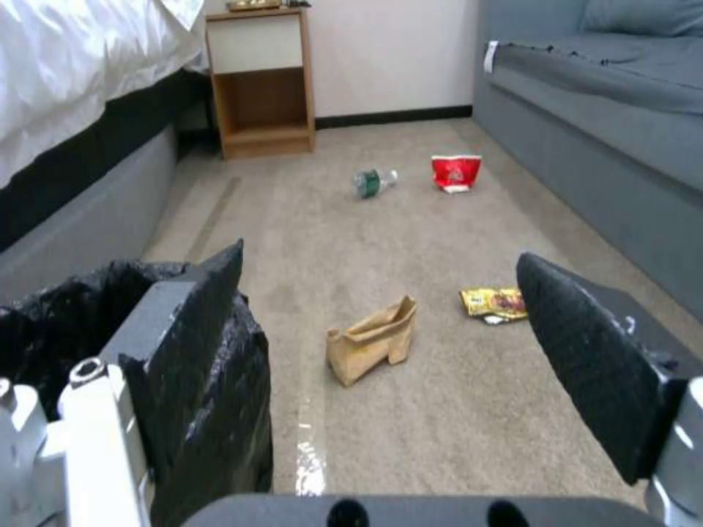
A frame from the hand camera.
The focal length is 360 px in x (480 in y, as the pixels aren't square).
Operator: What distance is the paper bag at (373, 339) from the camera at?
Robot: 63.3 cm
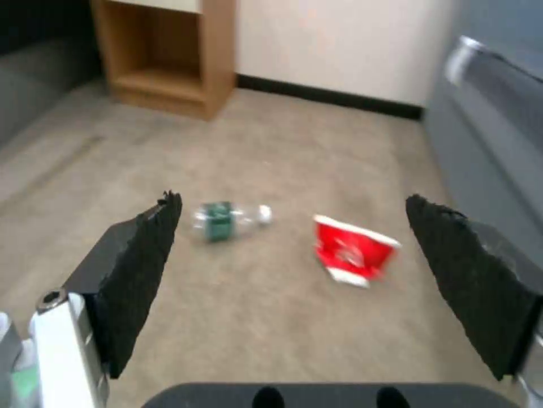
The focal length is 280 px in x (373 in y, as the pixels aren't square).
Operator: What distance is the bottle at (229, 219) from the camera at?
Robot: 59.0 cm
